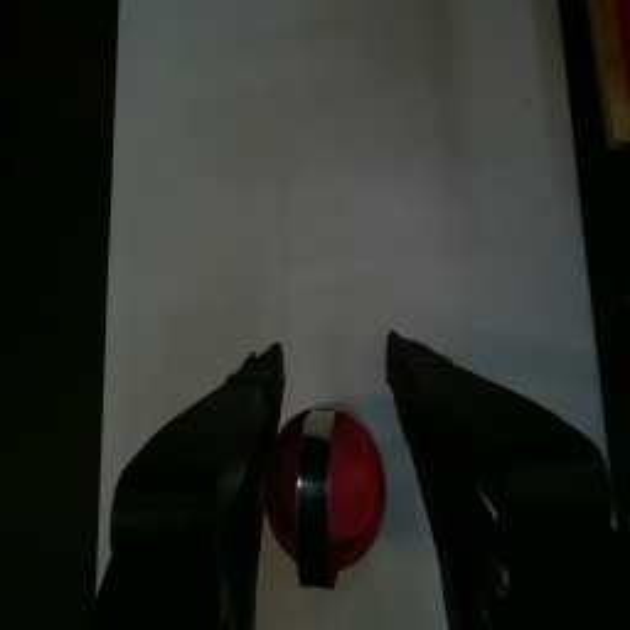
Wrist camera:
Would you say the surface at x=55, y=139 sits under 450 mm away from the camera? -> yes
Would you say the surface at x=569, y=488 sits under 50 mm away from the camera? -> no
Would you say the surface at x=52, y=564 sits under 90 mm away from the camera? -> no
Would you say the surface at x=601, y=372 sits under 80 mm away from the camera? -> no
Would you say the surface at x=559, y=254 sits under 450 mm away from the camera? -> yes
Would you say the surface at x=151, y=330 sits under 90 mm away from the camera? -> no
